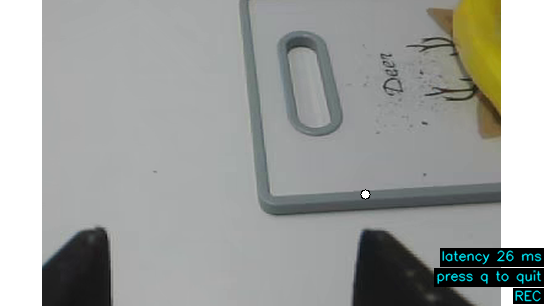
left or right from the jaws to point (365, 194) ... right
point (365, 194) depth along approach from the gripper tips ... 25.6cm
